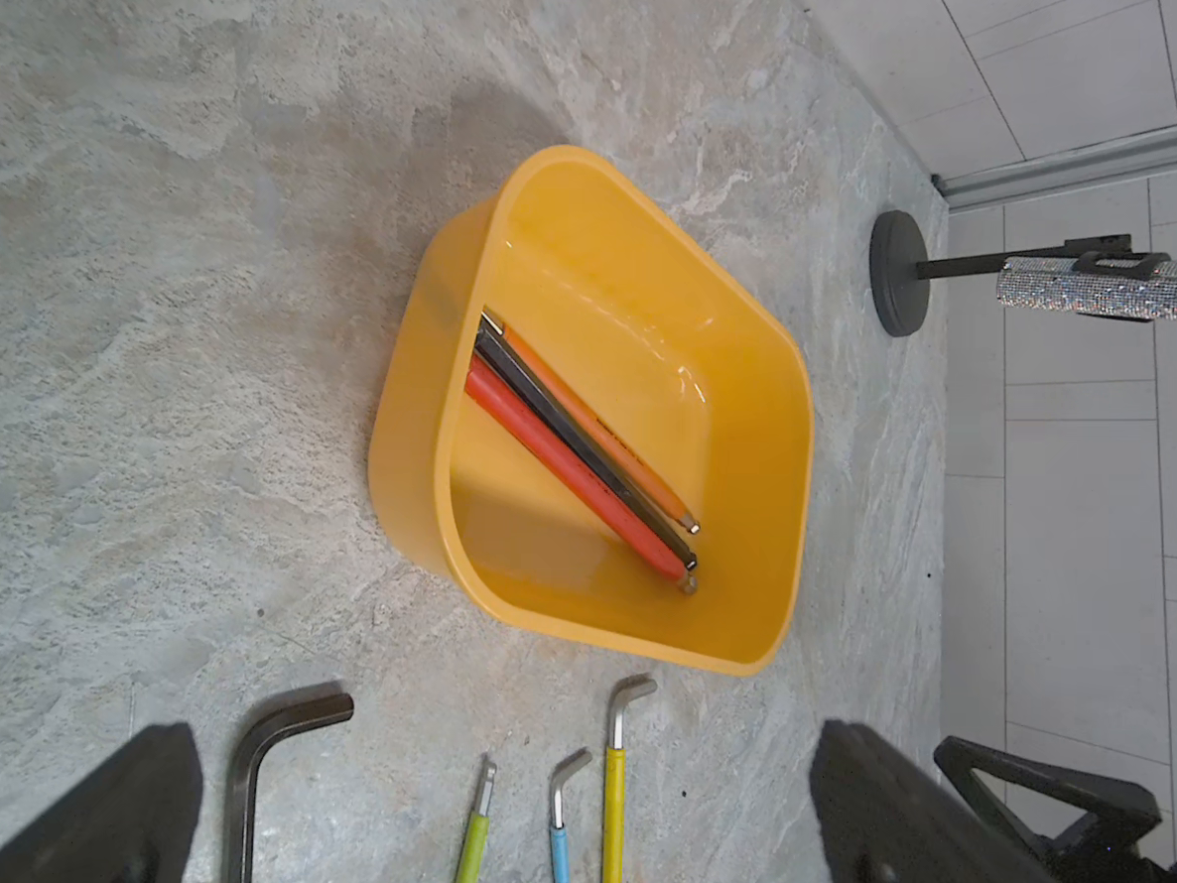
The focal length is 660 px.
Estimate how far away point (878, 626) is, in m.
0.578
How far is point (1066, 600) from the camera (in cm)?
64.9
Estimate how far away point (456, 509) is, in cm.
27.5
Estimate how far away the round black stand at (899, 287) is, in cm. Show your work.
Physical size ~ 10.9 cm
Edges: (893, 210), (904, 335)
Size in pixels = sqrt((904 - 893)**2 + (335 - 210)**2) = 125 px
Depth = focal length * physical size / size in pixels = 660 * 10.9 / 125 = 57.6 cm
